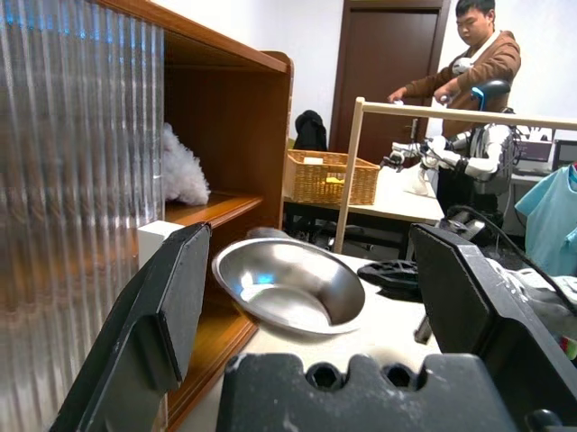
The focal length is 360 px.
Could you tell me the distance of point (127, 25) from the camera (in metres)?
0.195

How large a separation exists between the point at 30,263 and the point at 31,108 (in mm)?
71

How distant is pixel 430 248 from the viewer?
0.101 meters

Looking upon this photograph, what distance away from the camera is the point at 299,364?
0.062 m

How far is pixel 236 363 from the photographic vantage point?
0.060 meters

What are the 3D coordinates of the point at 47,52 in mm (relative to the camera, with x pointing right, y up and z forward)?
(-107, 73, 156)

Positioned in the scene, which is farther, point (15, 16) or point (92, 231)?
point (92, 231)

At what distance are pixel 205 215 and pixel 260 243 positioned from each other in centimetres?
7.8

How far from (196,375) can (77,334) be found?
5.77 inches

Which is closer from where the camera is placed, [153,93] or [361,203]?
[153,93]

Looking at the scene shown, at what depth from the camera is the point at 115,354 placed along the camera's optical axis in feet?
0.208

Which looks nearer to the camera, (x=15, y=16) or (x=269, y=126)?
(x=15, y=16)

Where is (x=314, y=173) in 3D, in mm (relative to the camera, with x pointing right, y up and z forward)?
(81, 142, 1136)

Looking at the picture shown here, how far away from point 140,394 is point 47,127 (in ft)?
0.476

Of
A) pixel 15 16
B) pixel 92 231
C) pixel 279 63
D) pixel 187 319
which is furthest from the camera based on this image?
pixel 279 63

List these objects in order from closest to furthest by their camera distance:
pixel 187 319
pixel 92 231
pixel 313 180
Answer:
pixel 187 319, pixel 92 231, pixel 313 180

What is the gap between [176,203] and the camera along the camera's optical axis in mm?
316

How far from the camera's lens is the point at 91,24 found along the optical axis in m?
0.175

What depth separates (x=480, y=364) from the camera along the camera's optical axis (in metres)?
0.061

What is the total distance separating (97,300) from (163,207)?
0.070 metres

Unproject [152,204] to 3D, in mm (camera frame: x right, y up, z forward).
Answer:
(-84, 8, 221)

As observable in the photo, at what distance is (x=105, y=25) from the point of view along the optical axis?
182 millimetres

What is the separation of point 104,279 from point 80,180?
0.061m
